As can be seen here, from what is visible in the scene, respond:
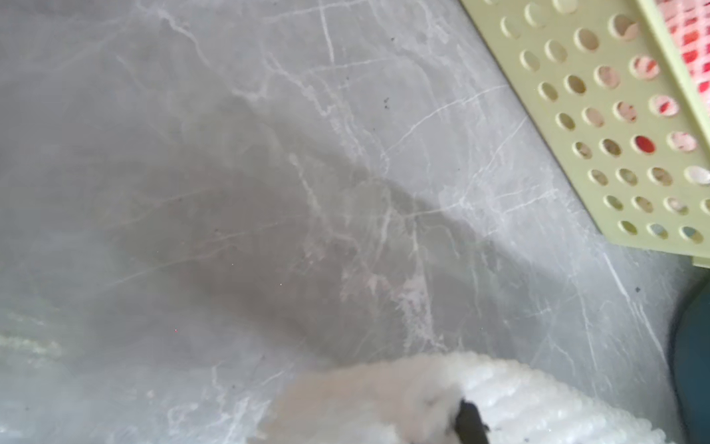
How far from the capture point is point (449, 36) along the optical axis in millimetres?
179

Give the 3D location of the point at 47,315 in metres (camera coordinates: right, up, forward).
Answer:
(-0.079, -0.022, 0.143)

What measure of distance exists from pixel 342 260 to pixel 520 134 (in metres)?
0.097

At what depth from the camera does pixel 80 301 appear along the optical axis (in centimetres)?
14.5

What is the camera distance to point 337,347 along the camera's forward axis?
169 millimetres

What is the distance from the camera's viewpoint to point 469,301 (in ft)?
0.614

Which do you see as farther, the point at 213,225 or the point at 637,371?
the point at 637,371

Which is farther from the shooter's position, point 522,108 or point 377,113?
point 522,108

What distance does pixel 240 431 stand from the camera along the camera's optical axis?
16.0 cm

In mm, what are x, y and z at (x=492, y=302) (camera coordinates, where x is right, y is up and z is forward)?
(61, -33, 191)

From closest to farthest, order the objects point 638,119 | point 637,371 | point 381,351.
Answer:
point 638,119, point 381,351, point 637,371

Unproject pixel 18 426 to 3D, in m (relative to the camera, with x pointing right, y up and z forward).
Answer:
(-0.084, -0.048, 0.143)

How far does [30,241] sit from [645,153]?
19.5cm

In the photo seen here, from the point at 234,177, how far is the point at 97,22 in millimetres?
55

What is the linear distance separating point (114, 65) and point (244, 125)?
3.8 cm

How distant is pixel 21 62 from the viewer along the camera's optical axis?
0.138 meters

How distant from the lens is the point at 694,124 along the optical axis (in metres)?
0.121

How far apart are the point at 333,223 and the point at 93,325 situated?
7.2cm

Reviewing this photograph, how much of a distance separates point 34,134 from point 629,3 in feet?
0.555

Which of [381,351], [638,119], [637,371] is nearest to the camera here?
[638,119]

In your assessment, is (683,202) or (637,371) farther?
(637,371)

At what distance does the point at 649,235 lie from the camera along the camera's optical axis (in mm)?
178

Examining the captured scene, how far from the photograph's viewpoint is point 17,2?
0.137 meters
